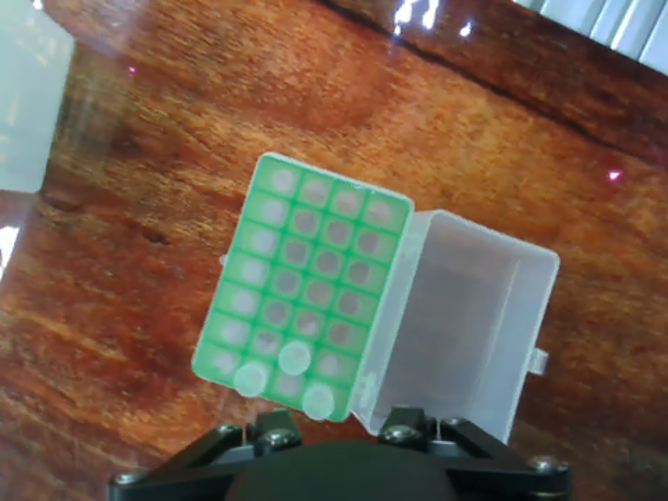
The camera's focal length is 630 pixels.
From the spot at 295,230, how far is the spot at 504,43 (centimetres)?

As the crow flies, the spot at 295,230 to the spot at 504,43 is 23.9 centimetres.

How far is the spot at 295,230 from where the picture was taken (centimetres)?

Relative to the camera, the spot at 295,230 sits at a depth of 33.1 centimetres.

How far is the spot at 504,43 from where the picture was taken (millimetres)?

The spot at 504,43 is at a depth of 457 millimetres.

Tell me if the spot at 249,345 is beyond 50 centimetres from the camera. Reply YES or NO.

NO

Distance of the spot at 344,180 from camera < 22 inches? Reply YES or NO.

YES

